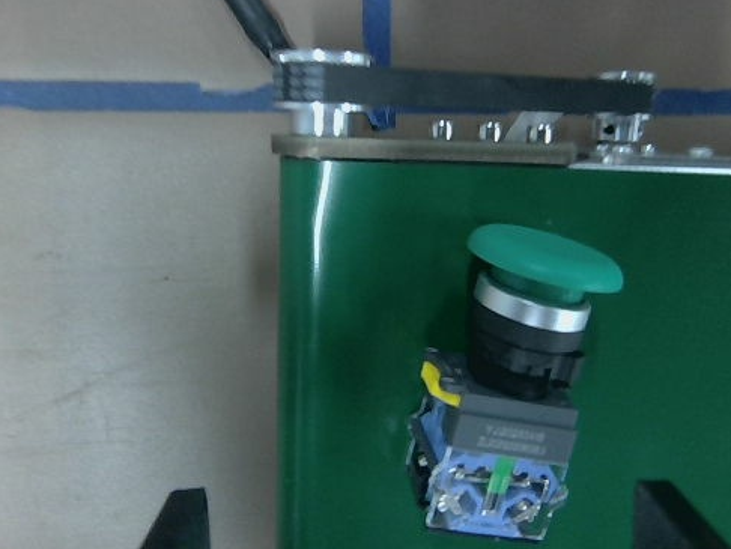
The spot at pixel (352, 146) — depth, in mm? Use a full sentence.
Answer:
The distance from the camera to the spot at pixel (352, 146) is 180 mm.
So which is further, the spot at pixel (118, 62) or the spot at pixel (427, 233)? Use a full sentence.
Answer:
Depth comparison of the spot at pixel (118, 62) and the spot at pixel (427, 233): the farther is the spot at pixel (118, 62).
Which lies at the greater depth: the spot at pixel (703, 166) or the spot at pixel (187, 515)? Use a full sentence.
Answer:
When the spot at pixel (703, 166) and the spot at pixel (187, 515) are compared by camera distance, the farther is the spot at pixel (703, 166).
Tell which is farther away: the spot at pixel (283, 233) or the spot at pixel (3, 190). Use a full sentence.
Answer:
Out of the spot at pixel (283, 233) and the spot at pixel (3, 190), the one further from the camera is the spot at pixel (3, 190).
